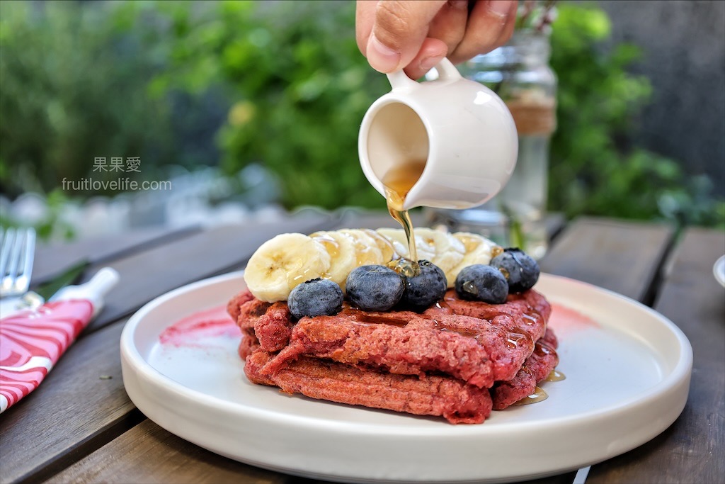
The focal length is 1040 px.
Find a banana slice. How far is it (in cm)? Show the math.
Location: (284, 266)
Opposite edges: (246, 284), (324, 246)
Size in the image = sqrt((324 - 246)^2 + (284 - 246)^2) = 87 px
Physical size ≈ 2.8 cm
Depth = focal length * physical size / size in the image = 1040 * 2.8 / 87 = 33.5 cm
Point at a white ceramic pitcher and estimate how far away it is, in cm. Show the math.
Location: (440, 139)
Opposite edges: (363, 120), (515, 157)
Size in the image = sqrt((515 - 363)^2 + (157 - 120)^2) = 156 px
Physical size ≈ 5.0 cm
Depth = focal length * physical size / size in the image = 1040 * 5.0 / 156 = 33.3 cm
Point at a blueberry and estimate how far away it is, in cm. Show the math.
Location: (374, 288)
Opposite edges: (345, 285), (402, 290)
Size in the image = sqrt((402 - 345)^2 + (290 - 285)^2) = 57 px
Physical size ≈ 1.7 cm
Depth = focal length * physical size / size in the image = 1040 * 1.7 / 57 = 31.0 cm
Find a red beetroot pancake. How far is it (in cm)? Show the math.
Location: (404, 354)
Opposite edges: (239, 349), (555, 357)
Size in the image = sqrt((555 - 239)^2 + (357 - 349)^2) = 316 px
Physical size ≈ 9.2 cm
Depth = focal length * physical size / size in the image = 1040 * 9.2 / 316 = 30.3 cm
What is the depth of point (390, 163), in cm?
35.2
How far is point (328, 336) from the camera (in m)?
0.305
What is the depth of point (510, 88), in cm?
49.2
